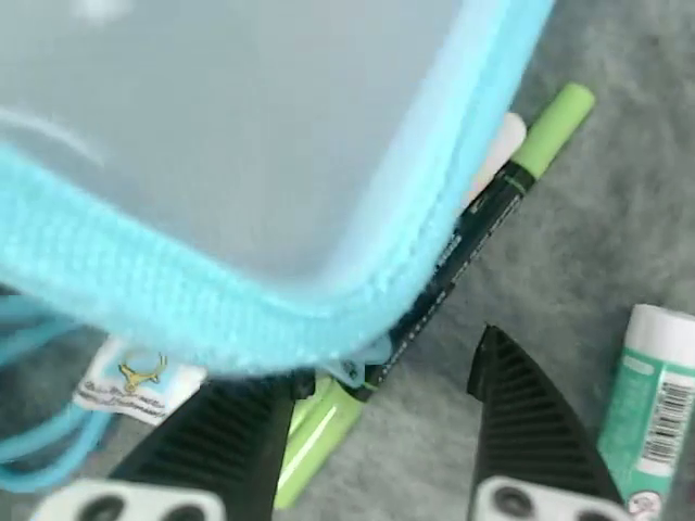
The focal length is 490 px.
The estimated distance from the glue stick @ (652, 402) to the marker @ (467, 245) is 6.2cm.
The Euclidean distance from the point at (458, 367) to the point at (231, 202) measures 7.9cm.
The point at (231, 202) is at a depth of 13.1cm.
